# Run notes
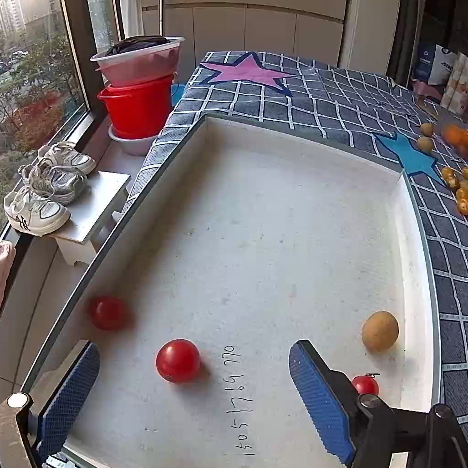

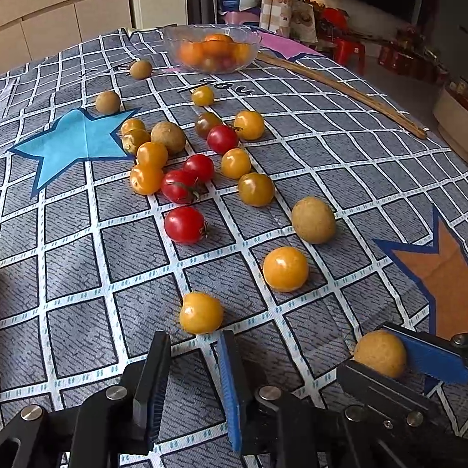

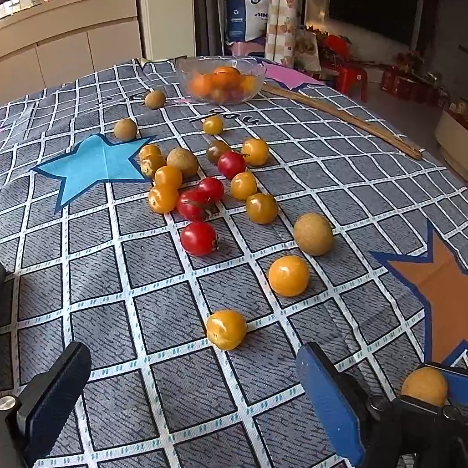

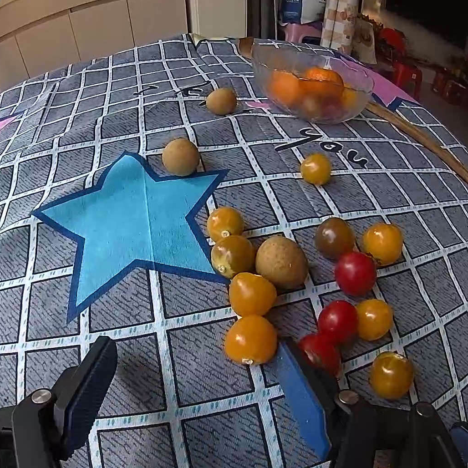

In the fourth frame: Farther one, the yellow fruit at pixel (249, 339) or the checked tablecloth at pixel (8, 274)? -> the checked tablecloth
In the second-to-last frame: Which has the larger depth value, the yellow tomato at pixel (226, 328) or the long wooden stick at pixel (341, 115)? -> the long wooden stick
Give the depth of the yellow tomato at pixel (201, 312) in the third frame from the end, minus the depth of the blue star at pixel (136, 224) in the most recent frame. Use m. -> -0.044 meters
